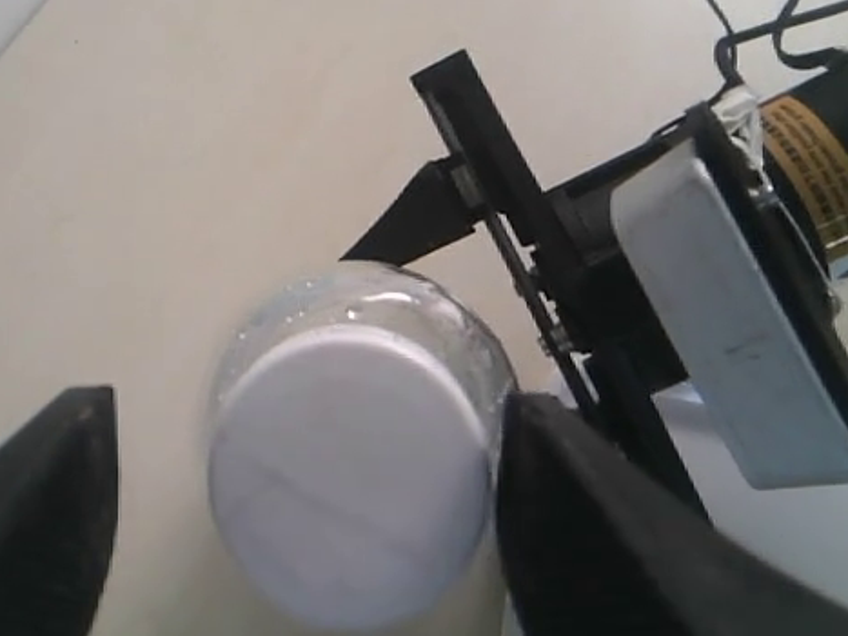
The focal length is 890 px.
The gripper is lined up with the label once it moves five inches to the right and zero inches up.
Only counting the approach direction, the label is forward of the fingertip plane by five inches.
